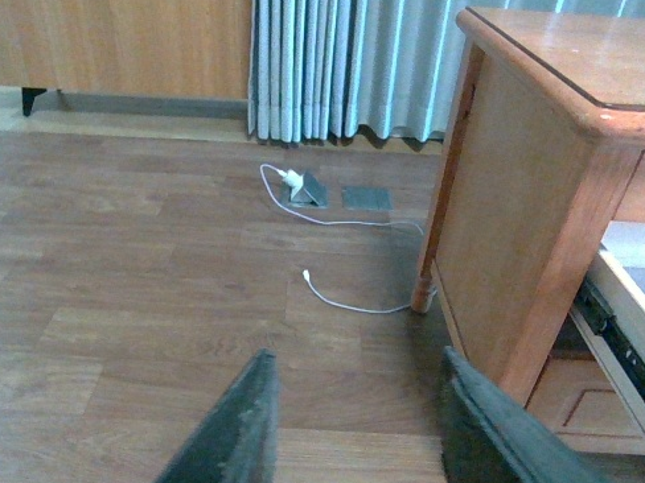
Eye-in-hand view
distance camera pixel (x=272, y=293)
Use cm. about 99.6 centimeters
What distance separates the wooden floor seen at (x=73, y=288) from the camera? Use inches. about 38.0 inches
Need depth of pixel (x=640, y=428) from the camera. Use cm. about 38.6 centimeters
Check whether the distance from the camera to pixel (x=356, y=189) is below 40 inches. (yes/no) no
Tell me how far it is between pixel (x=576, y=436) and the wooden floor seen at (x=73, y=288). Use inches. about 33.5 inches
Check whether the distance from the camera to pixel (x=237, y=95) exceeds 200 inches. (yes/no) no
